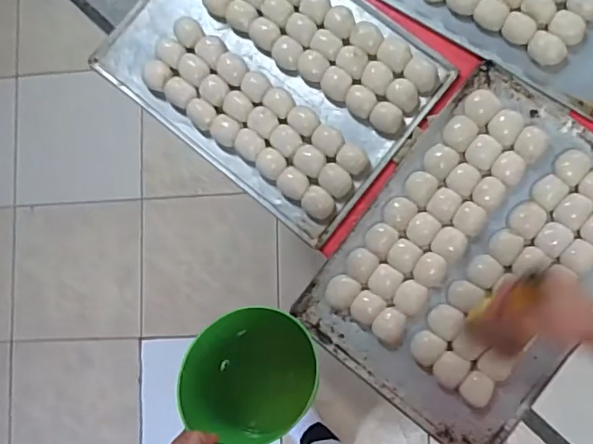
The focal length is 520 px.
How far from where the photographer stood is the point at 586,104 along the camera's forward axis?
68.9 cm

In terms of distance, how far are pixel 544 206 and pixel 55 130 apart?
1.450 m

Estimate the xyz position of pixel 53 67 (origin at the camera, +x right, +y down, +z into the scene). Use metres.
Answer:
(-0.724, -0.463, 1.731)

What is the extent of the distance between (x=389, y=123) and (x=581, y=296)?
34.9 cm

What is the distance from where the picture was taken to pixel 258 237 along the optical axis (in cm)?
150.3

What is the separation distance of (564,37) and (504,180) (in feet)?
0.696

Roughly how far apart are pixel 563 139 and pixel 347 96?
30.4cm

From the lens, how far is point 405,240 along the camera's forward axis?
2.306 ft

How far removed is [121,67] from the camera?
2.787ft

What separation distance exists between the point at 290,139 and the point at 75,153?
1.078 meters

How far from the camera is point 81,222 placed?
1.605m

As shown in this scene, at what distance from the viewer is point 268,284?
4.875 ft

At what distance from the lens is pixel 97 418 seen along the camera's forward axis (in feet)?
5.061

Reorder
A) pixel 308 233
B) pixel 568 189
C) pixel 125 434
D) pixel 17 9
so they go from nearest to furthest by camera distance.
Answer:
1. pixel 568 189
2. pixel 308 233
3. pixel 125 434
4. pixel 17 9

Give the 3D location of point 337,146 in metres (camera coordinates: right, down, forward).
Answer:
(0.060, -0.105, 0.745)

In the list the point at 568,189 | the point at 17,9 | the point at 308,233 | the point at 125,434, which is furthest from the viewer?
the point at 17,9

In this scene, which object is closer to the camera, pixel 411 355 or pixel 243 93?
pixel 411 355

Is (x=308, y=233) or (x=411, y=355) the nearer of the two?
(x=411, y=355)

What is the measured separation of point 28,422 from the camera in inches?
62.51

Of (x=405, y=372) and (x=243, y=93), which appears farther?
(x=243, y=93)

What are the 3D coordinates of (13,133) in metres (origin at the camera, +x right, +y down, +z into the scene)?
(-0.834, -0.259, 1.707)

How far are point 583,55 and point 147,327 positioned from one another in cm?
129.2

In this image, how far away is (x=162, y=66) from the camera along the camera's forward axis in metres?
0.812
